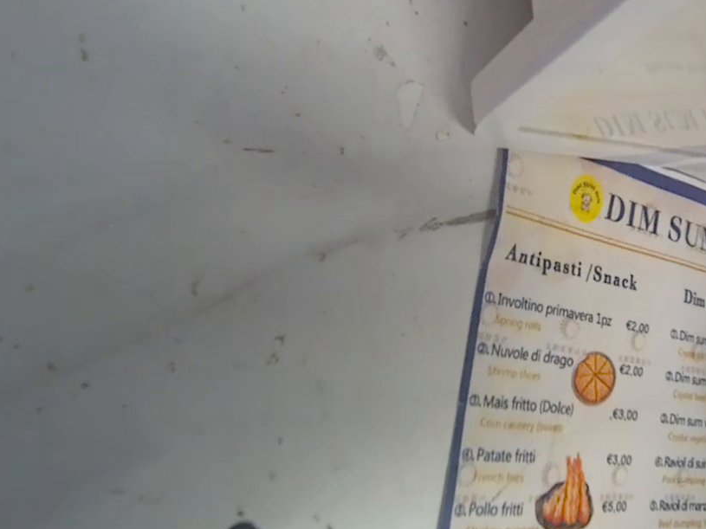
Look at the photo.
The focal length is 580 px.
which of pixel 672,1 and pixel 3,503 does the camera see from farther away pixel 3,503
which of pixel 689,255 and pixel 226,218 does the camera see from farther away pixel 689,255
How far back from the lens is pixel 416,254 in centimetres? roughly 14.4 centimeters
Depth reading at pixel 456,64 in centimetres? roughly 14.7 centimeters
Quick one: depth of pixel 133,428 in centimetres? roughly 12.8 centimeters
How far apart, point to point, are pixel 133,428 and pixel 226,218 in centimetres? roughly 4.0 centimeters
